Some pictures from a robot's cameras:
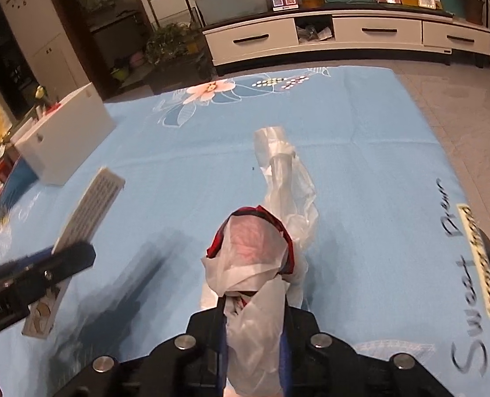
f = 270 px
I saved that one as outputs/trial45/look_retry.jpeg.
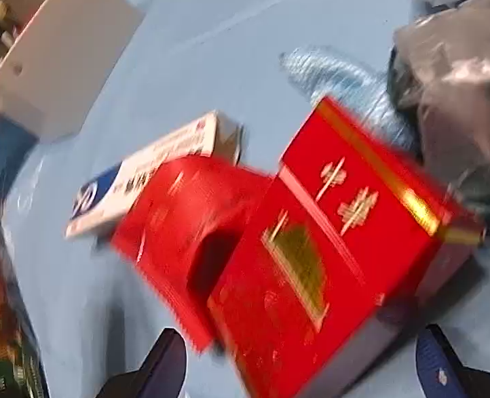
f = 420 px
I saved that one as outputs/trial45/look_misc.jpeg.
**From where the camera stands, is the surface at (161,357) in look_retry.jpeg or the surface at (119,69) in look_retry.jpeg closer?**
surface at (161,357) in look_retry.jpeg

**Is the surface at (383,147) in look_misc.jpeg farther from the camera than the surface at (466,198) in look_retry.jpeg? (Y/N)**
N.

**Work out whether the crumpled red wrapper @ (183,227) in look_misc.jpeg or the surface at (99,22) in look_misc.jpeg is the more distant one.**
surface at (99,22) in look_misc.jpeg

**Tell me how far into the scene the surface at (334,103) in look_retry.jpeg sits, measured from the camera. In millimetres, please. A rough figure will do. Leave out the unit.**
358

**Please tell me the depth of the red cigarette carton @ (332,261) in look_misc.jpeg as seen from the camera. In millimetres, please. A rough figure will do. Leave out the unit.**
106

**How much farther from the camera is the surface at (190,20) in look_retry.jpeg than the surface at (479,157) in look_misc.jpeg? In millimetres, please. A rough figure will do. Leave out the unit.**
1674

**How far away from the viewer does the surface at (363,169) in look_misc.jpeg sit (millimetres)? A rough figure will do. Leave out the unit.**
102

